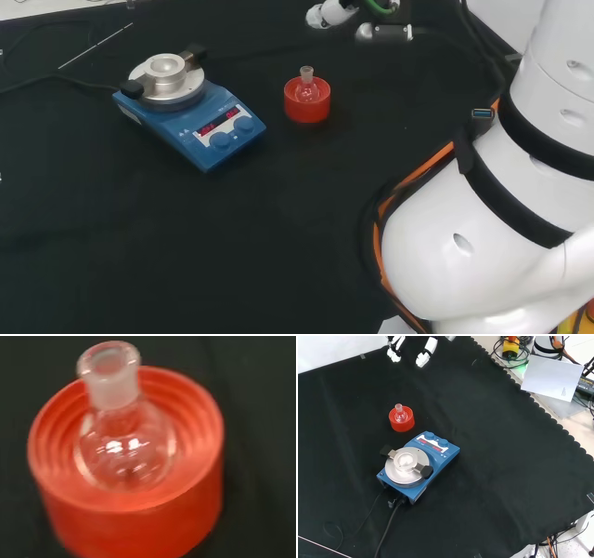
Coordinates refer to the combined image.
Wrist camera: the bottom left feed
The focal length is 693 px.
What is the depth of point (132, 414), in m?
0.326
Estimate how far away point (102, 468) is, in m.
0.337
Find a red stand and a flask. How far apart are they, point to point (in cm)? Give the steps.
Red stand: at (128, 510), depth ≈ 30.9 cm
Flask: at (122, 432), depth ≈ 33.0 cm
Offset in the image plane ≈ 3.5 cm
Depth offset = 33.0 - 30.9 = 2.1 cm
Distance = √(offset in the image plane² + depth offset²) = √(3.5² + 2.1²) = 4.1 cm
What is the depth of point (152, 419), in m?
0.337
